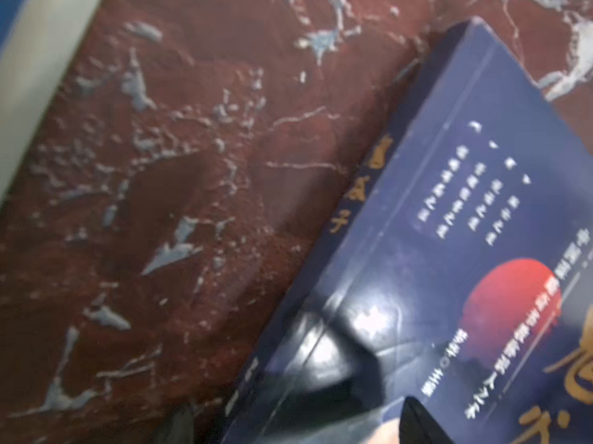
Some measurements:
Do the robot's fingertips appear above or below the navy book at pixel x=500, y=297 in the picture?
Below.

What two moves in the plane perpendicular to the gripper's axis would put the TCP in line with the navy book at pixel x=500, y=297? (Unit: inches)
Right by 2.4 inches / up by 0.8 inches.

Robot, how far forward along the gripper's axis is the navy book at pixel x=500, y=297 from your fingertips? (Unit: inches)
0.9 inches.

